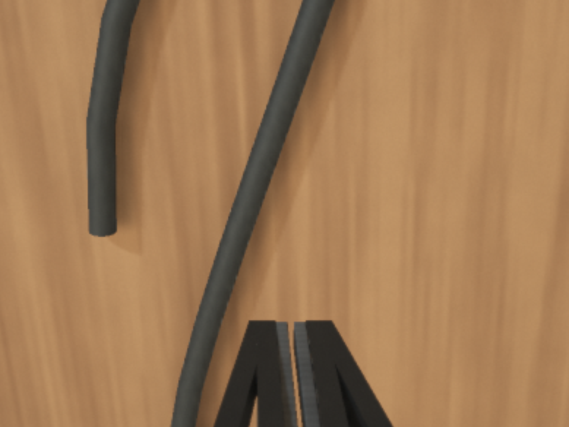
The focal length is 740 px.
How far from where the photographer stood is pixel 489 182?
18.1 centimetres

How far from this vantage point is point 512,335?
197mm

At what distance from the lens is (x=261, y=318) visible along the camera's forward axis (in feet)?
0.636

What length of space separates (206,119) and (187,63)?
0.014 metres

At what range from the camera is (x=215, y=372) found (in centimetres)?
20.0

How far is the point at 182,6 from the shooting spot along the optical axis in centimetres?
16.5

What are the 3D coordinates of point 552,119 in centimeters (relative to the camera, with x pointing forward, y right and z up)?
(17.6, 6.4, 2.2)

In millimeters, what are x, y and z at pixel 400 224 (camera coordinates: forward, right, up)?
(185, 29, -3)

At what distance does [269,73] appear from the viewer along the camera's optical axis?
17.1cm

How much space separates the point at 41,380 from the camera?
20.0 cm

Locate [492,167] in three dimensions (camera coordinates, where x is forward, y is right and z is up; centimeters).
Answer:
(18.0, 5.0, 1.1)

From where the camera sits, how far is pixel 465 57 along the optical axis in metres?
0.170

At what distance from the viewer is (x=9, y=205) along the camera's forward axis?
0.595 ft
